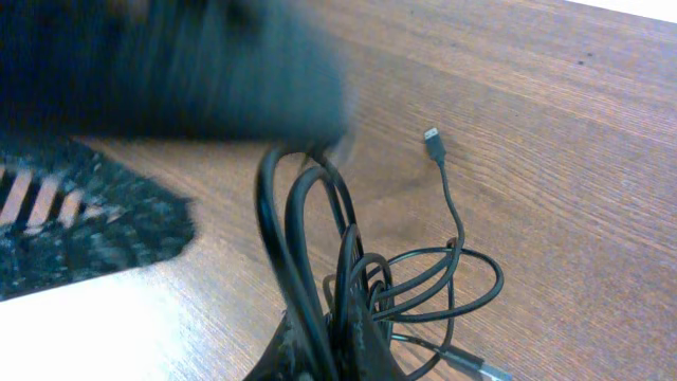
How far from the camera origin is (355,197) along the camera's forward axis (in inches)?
12.77

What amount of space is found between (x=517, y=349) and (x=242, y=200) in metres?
0.268

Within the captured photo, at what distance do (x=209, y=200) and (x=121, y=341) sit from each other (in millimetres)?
149

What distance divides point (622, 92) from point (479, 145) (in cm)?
14.2

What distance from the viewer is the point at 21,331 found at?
331mm

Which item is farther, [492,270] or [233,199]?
[233,199]

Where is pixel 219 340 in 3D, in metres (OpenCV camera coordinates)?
(-0.098, 0.127, 0.290)

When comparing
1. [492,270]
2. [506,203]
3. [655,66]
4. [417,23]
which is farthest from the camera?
[417,23]

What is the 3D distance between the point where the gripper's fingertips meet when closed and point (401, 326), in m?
0.195

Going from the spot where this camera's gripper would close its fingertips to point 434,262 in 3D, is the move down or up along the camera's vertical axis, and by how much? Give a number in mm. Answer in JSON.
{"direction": "down", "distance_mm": 25}

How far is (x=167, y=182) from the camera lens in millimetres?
376

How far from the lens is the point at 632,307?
0.244m

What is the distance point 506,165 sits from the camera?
1.016 ft

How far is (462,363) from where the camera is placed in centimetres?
24.9

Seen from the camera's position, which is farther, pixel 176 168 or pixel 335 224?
pixel 176 168

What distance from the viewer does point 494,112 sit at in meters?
0.336

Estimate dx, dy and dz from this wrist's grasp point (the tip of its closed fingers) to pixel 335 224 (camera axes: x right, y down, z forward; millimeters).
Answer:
(0, -4, 217)

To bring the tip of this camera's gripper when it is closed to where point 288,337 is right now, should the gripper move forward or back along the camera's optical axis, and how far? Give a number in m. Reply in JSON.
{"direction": "back", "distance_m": 0.026}

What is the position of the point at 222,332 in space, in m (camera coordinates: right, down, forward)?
(-0.097, 0.122, 0.292)

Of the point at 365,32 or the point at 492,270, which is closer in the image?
the point at 492,270

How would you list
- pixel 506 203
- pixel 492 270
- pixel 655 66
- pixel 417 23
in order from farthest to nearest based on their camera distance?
pixel 417 23 > pixel 655 66 > pixel 506 203 > pixel 492 270

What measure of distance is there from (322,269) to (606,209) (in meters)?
0.239

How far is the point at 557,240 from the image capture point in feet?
0.896

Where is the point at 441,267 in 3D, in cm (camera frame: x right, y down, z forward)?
(8.5, 6.1, 27.5)

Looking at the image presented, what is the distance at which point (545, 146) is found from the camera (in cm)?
31.0

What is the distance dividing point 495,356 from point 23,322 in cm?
43.1

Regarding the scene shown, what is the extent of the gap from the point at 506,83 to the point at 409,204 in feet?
0.547
